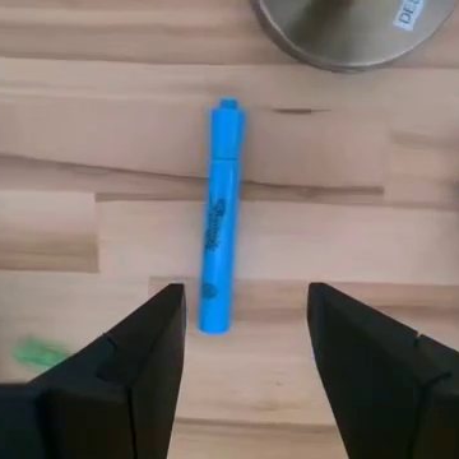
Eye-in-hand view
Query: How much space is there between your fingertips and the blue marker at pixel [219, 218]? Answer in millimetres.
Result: About 102 millimetres.
